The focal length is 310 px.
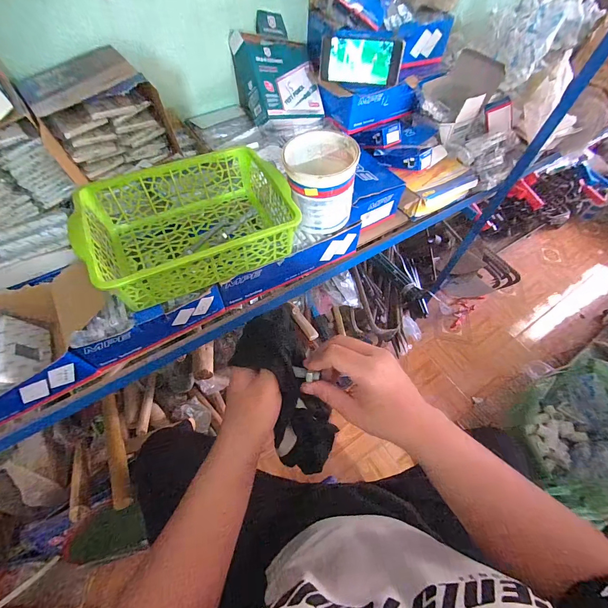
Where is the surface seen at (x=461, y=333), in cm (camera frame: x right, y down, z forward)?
(70.5, 13.1, 137.9)

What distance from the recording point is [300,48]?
717 millimetres

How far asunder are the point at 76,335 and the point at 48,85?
0.418 meters

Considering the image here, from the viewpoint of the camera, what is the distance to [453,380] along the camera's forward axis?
127.1cm

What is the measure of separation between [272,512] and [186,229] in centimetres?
50.8

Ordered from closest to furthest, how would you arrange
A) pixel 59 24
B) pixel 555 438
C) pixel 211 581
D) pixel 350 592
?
pixel 350 592 < pixel 211 581 < pixel 59 24 < pixel 555 438

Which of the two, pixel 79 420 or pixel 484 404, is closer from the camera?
pixel 79 420

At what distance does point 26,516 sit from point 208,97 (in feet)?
3.819

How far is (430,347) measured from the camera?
1.319 m

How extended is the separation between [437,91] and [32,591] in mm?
1701

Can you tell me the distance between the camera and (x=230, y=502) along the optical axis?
1.081 ft

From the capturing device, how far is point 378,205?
24.72 inches

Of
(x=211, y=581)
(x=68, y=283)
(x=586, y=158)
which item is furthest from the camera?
(x=586, y=158)

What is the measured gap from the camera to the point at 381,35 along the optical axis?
64.7 centimetres

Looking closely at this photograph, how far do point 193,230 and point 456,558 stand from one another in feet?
1.855

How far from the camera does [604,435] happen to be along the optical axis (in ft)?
2.375

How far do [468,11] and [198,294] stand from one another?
4.028ft

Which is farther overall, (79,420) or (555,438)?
(79,420)

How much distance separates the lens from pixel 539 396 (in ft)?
2.571

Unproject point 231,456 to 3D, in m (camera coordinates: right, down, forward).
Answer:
(-0.075, 0.159, 0.321)

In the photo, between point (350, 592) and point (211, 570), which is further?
point (211, 570)

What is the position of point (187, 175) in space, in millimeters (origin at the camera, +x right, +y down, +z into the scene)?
(-202, -222, 530)

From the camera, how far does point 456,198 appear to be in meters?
0.741
